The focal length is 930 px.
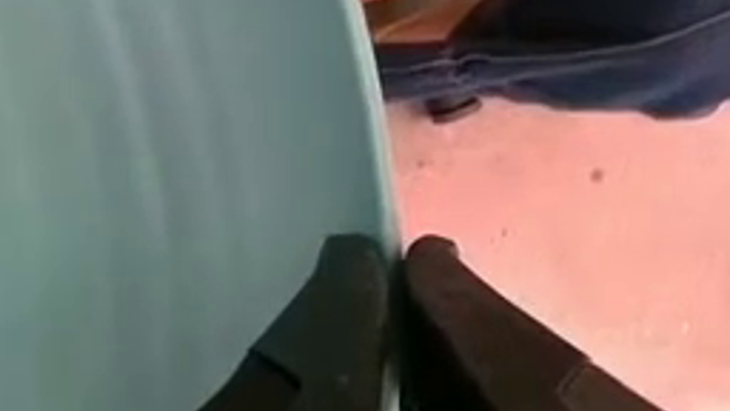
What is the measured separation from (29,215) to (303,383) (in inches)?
2.83

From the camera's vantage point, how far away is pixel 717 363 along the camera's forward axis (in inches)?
52.72

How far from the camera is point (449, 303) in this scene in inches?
3.40

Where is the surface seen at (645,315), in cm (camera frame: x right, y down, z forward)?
(35.9, 13.9, 125.7)

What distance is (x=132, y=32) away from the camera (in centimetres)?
11.7

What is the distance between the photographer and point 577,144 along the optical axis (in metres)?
1.17

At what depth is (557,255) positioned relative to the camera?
3.821 ft

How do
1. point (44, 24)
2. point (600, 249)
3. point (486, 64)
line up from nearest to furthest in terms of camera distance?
point (44, 24)
point (486, 64)
point (600, 249)

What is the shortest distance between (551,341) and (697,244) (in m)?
1.30

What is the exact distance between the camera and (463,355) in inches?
2.98

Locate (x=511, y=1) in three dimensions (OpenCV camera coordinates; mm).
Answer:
(100, -141, 639)

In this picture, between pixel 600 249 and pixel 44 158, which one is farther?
pixel 600 249

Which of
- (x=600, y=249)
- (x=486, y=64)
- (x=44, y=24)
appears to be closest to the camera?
(x=44, y=24)

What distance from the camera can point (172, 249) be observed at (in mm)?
127

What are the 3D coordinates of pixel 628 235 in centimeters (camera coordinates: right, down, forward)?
(33.4, 3.5, 123.3)

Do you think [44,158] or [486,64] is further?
[486,64]

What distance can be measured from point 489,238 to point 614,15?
0.56 metres

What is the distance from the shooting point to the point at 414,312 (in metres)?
0.09

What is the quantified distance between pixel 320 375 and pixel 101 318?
69 millimetres

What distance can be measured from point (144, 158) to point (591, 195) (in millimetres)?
1114

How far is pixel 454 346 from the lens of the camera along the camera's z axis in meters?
0.08

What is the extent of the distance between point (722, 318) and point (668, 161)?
24.3 centimetres
